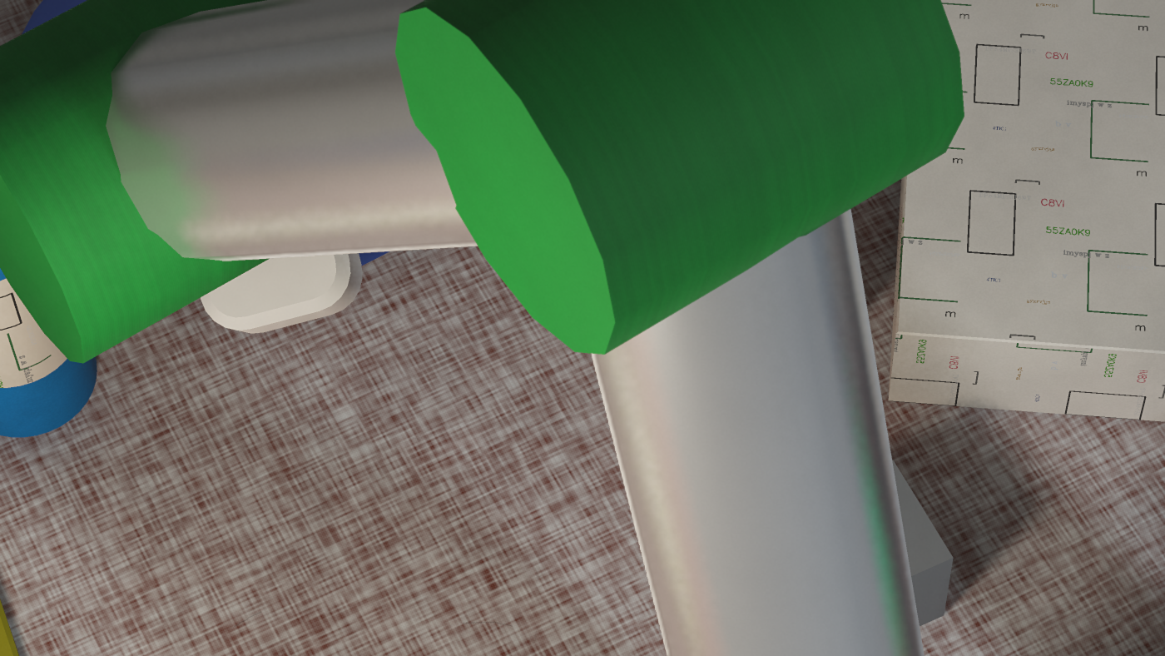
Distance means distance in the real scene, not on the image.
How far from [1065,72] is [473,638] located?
34.8cm

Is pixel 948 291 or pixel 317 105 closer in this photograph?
pixel 317 105

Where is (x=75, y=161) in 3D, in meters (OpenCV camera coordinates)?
(-0.153, -0.050, 0.962)

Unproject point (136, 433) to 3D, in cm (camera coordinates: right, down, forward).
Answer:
(-18.6, 4.4, 133.0)

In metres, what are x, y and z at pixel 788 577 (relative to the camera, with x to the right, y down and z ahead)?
(0.058, 0.070, 0.902)

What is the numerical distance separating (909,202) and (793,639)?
1.405ft

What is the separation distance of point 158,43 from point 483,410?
0.396m

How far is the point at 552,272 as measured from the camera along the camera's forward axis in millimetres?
811

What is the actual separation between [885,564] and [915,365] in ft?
1.258

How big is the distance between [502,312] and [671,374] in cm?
51.3

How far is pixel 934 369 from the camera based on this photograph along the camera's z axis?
4.281 feet

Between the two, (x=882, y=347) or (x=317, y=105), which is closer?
(x=317, y=105)

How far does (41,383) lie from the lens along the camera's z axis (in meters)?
1.301

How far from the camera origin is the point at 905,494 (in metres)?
1.251

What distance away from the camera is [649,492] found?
0.896 metres

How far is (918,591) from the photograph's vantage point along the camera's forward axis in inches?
49.05

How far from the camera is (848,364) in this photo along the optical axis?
868mm

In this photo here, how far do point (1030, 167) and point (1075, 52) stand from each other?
6.4cm

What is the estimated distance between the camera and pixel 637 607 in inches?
50.45

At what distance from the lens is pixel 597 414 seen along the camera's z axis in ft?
4.364

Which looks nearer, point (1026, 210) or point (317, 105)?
point (317, 105)
